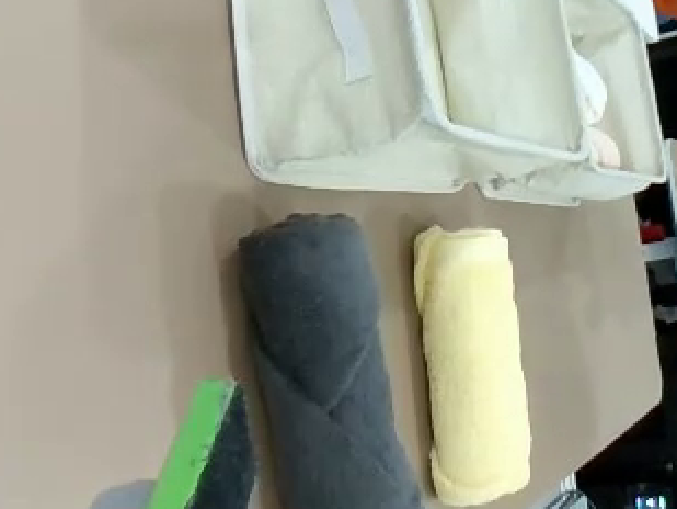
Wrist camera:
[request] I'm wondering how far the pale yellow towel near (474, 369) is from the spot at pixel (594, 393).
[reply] around 39.9 centimetres
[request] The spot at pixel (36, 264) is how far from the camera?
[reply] around 36.3 centimetres
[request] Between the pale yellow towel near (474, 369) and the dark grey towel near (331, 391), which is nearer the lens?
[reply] the dark grey towel
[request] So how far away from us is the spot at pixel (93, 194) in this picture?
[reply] around 39.7 centimetres
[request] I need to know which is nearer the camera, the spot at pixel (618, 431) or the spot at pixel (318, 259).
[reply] the spot at pixel (318, 259)
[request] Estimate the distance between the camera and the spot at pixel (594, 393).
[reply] around 91.8 centimetres
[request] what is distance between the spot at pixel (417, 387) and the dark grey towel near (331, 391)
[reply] around 19.1 centimetres
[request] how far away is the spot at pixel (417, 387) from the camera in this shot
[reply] around 61.3 centimetres
